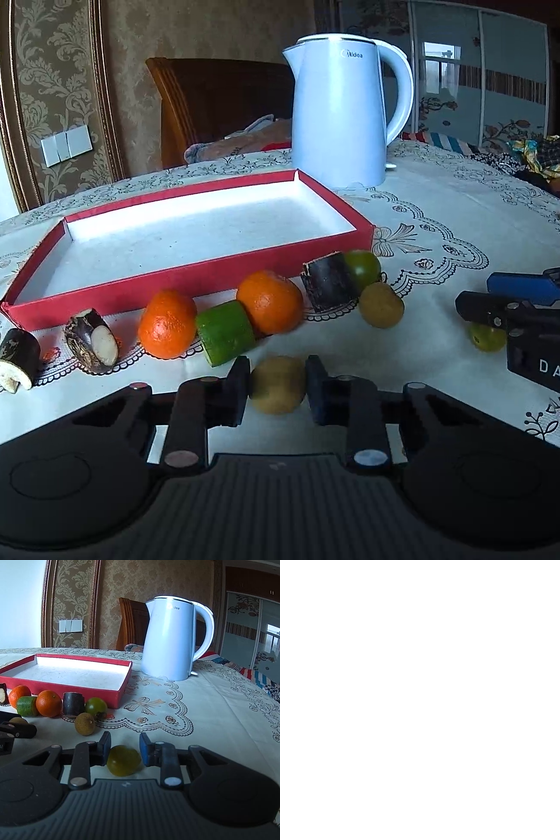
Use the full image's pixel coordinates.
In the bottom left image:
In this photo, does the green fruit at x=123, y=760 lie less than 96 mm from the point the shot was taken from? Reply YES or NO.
NO.
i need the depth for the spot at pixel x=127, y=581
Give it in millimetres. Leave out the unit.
1148
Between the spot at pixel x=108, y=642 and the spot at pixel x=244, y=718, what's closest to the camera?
spot at pixel x=244, y=718
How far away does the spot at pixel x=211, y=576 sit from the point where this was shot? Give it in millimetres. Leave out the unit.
1967
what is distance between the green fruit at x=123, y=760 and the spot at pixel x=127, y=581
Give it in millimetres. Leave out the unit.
1500
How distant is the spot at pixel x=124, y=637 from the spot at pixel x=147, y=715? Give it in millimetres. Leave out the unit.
1128
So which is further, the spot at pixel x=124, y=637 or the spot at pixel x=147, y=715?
spot at pixel x=124, y=637
